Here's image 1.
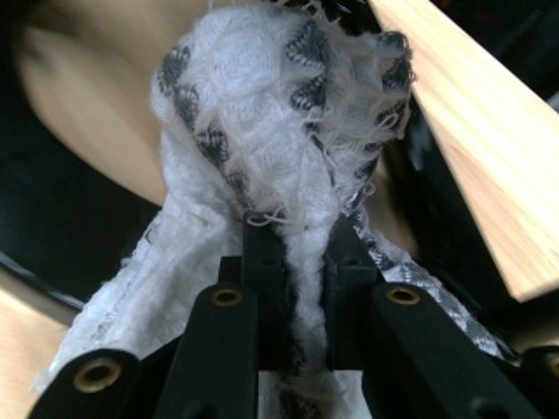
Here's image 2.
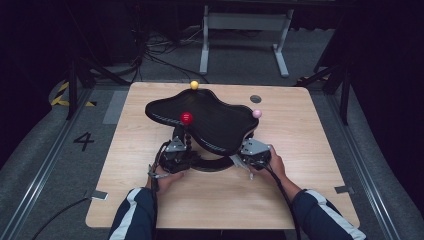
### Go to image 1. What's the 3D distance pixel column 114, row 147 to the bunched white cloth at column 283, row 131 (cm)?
8.0

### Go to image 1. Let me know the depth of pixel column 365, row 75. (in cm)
8.7

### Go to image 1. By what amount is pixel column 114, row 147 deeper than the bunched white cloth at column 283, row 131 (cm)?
5.2

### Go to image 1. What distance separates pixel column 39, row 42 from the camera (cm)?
14.7

